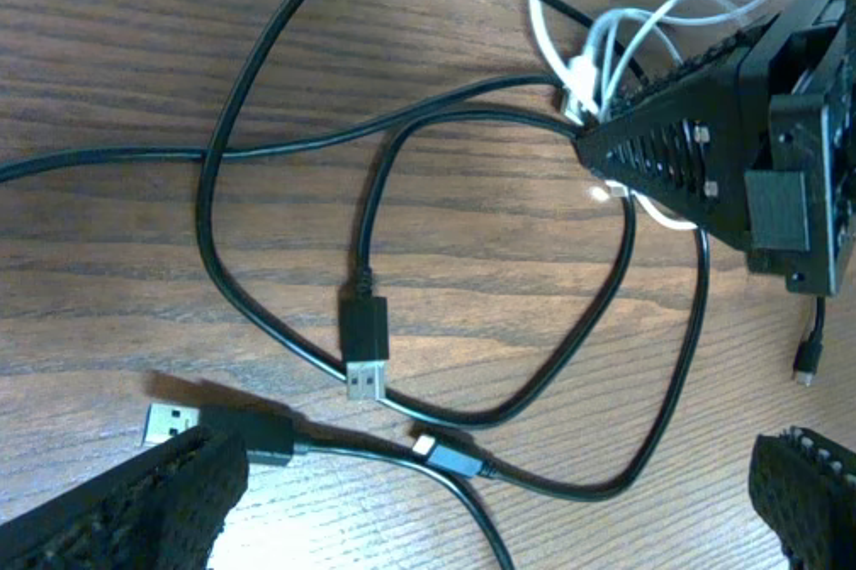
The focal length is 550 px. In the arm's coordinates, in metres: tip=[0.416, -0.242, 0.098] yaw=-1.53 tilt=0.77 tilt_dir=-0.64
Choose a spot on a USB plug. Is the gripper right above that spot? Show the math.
USB plug: at (360, 336)
Going straight down, the gripper lands at: (337, 394)
Offset right in the image ≈ 0.005 m
Offset up in the image ≈ 0.019 m
Image right, in the arm's axes = (cos(yaw), sin(yaw)) = (cos(-1.53), sin(-1.53)) = (0.041, -0.999)
Image up, in the arm's axes = (-sin(yaw), cos(yaw)) = (0.999, 0.041)
Move = offset right × image right + offset up × image up = 0.005 × (0.041, -0.999) + 0.019 × (0.999, 0.041) = (0.019, -0.004) m
New position = tip + move = (0.416, -0.242) + (0.019, -0.004) = (0.435, -0.246) m
Distance to move = √(0.019² + (-0.004)²) = 0.019 m
Lined up (within 0.02 m)? 0.019 < 0.02, so yes
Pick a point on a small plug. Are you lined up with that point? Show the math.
Small plug: at (440, 457)
Going straight down, the gripper lands at: (337, 394)
Offset right in the image ≈ 0.037 m
Offset up in the image ≈ -0.025 m
Image right, in the arm's axes = (cos(yaw), sin(yaw)) = (cos(-1.53), sin(-1.53)) = (0.041, -0.999)
Image up, in the arm's axes = (-sin(yaw), cos(yaw)) = (0.999, 0.041)
Move = offset right × image right + offset up × image up = 0.037 × (0.041, -0.999) + (-0.025) × (0.999, 0.041) = (-0.023, -0.038) m
New position = tip + move = (0.416, -0.242) + (-0.023, -0.038) = (0.393, -0.280) m
Distance to move = √((-0.023)² + (-0.038)²) = 0.044 m
Lined up (within 0.02 m)? 0.044 ≥ 0.02, so no
